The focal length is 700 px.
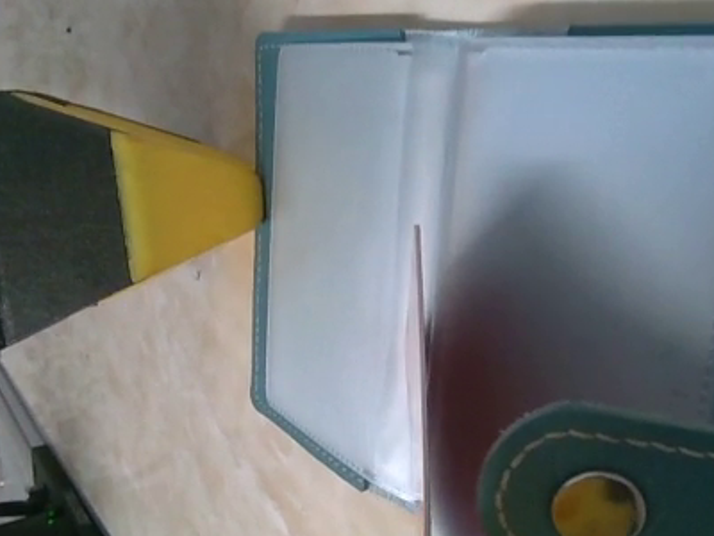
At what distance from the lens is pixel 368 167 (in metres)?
0.153

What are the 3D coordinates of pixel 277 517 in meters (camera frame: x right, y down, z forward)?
(-0.025, 0.079, 0.220)

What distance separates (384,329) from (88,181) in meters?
0.076

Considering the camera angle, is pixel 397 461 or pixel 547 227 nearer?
pixel 547 227

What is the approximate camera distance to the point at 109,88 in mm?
320

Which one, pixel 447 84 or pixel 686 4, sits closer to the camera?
pixel 686 4

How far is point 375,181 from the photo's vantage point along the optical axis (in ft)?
0.497

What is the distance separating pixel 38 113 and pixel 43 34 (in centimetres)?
27.7

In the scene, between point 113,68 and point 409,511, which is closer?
point 409,511

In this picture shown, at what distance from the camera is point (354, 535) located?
18.3 centimetres

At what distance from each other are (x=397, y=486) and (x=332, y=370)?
0.033 m

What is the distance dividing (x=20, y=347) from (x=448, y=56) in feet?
1.724

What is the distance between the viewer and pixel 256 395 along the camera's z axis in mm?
204

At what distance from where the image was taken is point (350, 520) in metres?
0.183

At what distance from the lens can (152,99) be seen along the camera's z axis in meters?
0.277

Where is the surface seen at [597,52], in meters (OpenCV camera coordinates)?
(0.035, -0.031, 0.101)

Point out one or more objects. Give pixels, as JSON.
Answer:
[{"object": "card", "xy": [422, 397]}]

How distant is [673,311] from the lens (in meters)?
0.093
